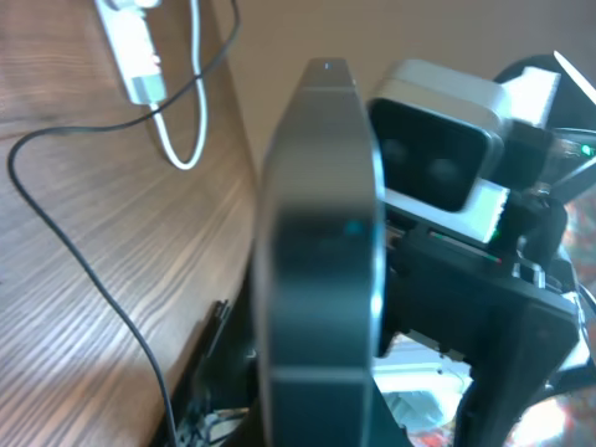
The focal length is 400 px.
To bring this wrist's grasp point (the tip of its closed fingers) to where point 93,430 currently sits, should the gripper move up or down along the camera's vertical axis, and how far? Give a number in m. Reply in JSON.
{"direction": "down", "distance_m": 0.148}

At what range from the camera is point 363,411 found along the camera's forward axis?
0.061 metres

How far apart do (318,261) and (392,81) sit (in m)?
0.094

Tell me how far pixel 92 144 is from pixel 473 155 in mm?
392

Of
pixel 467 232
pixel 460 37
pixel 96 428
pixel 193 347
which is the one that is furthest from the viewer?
pixel 460 37

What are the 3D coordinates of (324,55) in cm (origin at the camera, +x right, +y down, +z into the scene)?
(5.5, -34.1, 81.3)

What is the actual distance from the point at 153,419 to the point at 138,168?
283 mm

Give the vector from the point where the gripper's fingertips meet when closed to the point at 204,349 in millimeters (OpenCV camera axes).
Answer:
(-138, 146, 487)

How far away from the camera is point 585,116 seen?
173 millimetres

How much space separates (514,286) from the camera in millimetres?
141

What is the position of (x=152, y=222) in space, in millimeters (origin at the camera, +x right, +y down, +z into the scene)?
(-176, -1, 500)

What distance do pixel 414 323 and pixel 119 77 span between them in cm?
44.6

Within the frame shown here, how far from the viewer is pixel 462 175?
13.0 centimetres

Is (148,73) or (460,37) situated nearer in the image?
(148,73)

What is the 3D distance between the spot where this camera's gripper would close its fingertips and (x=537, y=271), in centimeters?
10.8

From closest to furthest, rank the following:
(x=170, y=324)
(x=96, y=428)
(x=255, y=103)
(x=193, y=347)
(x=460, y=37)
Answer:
(x=96, y=428) < (x=170, y=324) < (x=193, y=347) < (x=460, y=37) < (x=255, y=103)

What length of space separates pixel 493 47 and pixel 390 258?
0.786 m

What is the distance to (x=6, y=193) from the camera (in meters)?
0.313

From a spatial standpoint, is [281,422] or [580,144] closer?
[281,422]

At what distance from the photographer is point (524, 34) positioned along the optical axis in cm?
74.7

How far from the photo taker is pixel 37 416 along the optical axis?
31.2 centimetres

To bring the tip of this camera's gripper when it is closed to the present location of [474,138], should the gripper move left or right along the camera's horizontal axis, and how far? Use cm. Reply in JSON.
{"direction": "right", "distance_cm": 4.9}

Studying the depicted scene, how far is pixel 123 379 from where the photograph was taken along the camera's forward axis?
409 mm

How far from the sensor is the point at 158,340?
0.477 metres

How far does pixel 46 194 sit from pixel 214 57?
0.521 m

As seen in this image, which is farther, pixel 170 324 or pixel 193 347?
pixel 193 347

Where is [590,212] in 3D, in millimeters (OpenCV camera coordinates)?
(1884, -68, 2454)
